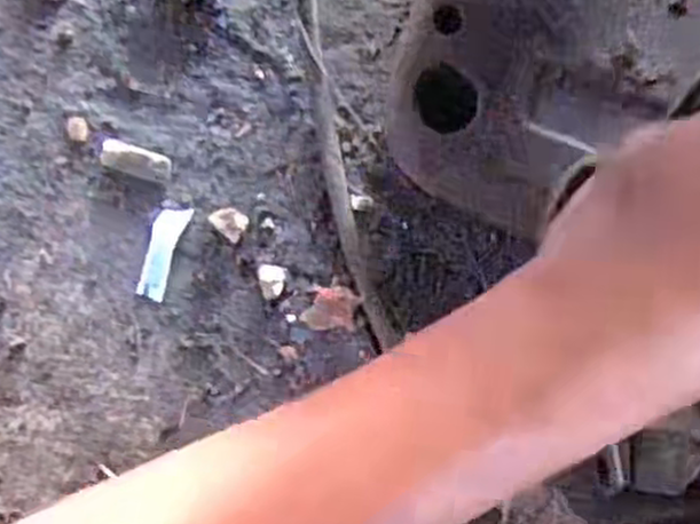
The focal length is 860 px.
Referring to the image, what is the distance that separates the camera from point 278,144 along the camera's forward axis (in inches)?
16.74

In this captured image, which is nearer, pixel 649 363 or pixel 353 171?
pixel 649 363

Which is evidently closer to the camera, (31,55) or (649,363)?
(649,363)

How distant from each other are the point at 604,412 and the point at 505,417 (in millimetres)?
29

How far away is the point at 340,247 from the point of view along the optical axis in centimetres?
41.5

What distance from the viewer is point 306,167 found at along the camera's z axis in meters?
0.421

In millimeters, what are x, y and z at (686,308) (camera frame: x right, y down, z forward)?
(93, 12, 225)

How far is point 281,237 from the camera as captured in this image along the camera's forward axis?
0.420 meters

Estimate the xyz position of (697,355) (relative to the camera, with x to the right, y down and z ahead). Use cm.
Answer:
(9.8, 2.6, 22.8)

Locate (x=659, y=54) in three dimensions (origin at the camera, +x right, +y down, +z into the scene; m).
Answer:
(0.122, -0.081, 0.335)

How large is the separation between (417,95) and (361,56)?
0.264 feet

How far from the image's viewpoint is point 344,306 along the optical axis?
16.28 inches

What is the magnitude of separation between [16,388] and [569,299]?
312 millimetres

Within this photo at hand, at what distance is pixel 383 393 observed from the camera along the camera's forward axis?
0.722 feet

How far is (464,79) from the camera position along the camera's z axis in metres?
0.347

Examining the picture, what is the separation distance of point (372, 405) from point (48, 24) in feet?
0.989

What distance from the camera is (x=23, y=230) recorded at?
17.45 inches

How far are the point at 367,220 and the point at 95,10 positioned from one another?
0.518 feet

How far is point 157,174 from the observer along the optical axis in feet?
1.412

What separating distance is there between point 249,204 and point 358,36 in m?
0.093
